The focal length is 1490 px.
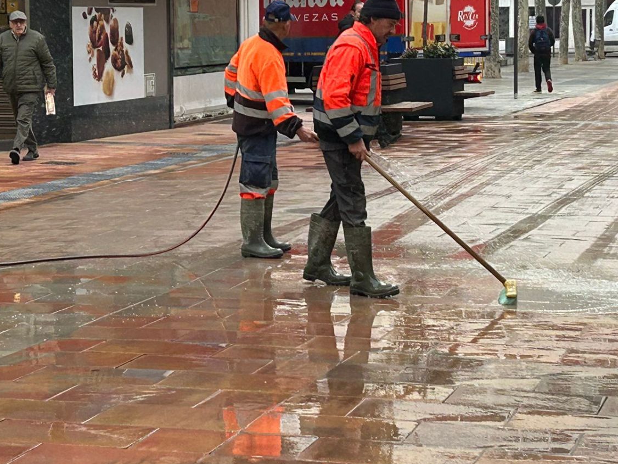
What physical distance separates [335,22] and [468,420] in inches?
969

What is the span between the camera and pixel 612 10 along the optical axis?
56.6 metres

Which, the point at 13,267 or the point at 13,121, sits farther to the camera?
the point at 13,121

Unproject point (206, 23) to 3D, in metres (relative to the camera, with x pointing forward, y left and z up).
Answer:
(24.30, 1.68, 3.41)

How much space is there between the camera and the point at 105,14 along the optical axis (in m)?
20.6

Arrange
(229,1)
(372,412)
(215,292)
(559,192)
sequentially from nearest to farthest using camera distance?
(372,412) < (215,292) < (559,192) < (229,1)

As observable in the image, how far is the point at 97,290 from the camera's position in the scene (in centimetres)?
907

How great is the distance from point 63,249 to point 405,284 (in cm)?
281

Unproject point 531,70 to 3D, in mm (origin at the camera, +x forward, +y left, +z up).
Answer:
(45961, -6880, 4999)

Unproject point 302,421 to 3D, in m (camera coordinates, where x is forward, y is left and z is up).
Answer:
(6.01, 0.03, -0.76)

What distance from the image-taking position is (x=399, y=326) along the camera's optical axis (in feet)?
26.0

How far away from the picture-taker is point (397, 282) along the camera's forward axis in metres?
9.32

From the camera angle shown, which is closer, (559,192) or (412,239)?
(412,239)

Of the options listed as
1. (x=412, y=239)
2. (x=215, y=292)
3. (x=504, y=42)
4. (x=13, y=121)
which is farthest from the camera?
(x=504, y=42)

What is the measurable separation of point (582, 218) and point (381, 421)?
649 cm

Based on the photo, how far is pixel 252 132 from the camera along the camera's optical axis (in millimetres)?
10244

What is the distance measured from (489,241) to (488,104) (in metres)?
17.7

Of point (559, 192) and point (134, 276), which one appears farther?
point (559, 192)

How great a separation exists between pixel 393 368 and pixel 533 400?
851 millimetres

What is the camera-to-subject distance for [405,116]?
2324 cm

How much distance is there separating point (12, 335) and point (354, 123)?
7.68 ft

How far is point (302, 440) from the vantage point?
5734 millimetres

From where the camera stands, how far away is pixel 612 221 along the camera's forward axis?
11970mm
